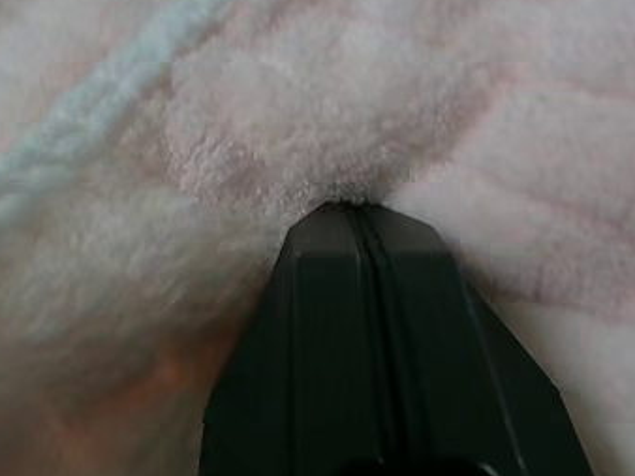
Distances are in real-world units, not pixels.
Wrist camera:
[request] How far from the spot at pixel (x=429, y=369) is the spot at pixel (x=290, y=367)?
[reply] 1.2 centimeters
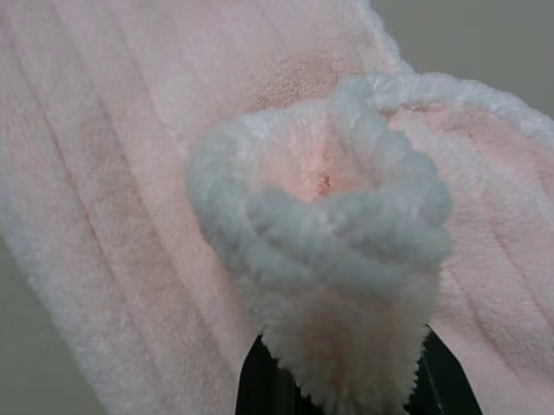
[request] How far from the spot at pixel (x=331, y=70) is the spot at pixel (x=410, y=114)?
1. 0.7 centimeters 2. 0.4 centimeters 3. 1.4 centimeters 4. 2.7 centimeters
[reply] 4.
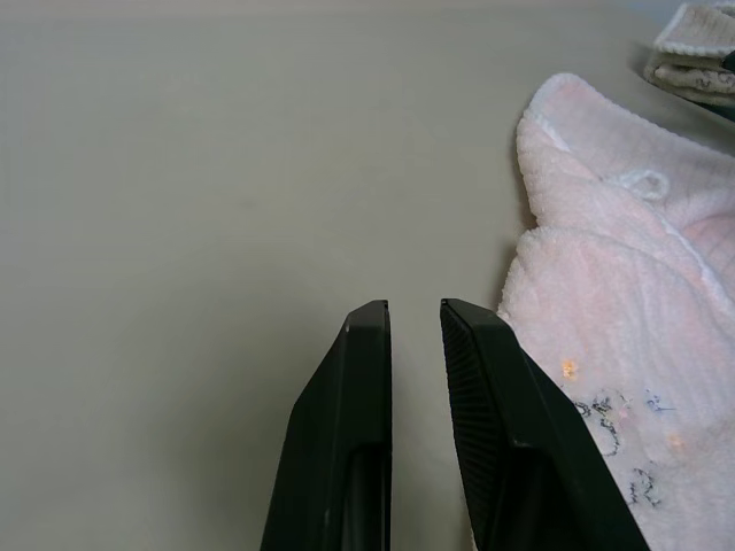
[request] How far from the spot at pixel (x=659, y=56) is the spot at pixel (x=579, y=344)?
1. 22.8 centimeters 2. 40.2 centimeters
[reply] 2.
